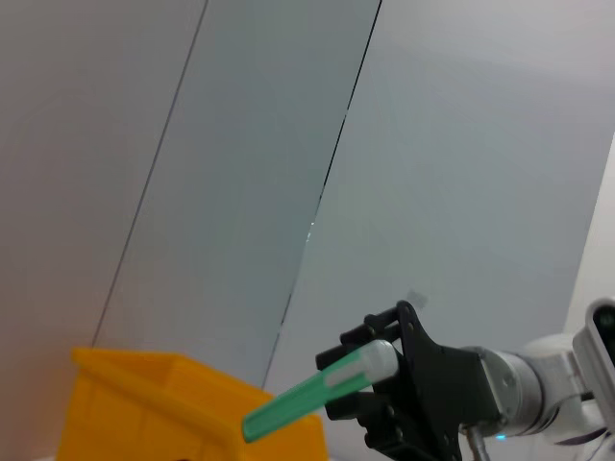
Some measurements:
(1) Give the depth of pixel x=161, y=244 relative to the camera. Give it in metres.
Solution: 0.644 meters, roughly.
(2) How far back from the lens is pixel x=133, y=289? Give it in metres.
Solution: Depth: 0.620 meters.
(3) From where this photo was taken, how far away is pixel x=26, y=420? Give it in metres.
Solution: Somewhere near 0.539 meters.
